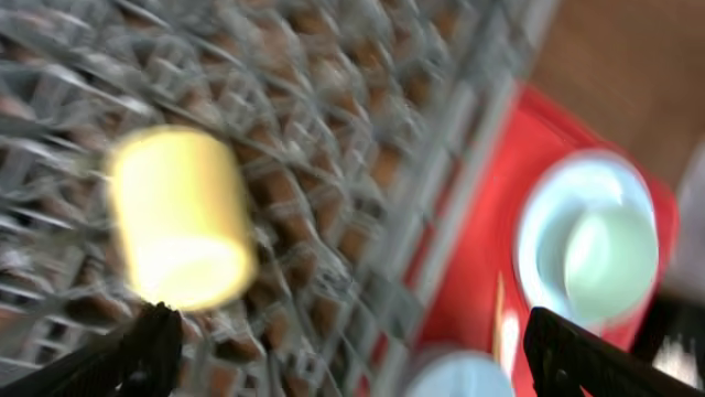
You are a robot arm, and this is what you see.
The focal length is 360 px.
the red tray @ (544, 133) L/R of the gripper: Right.
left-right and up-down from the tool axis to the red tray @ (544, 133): Right 19.6 cm, down 2.7 cm.
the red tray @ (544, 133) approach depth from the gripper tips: 28.6 cm.
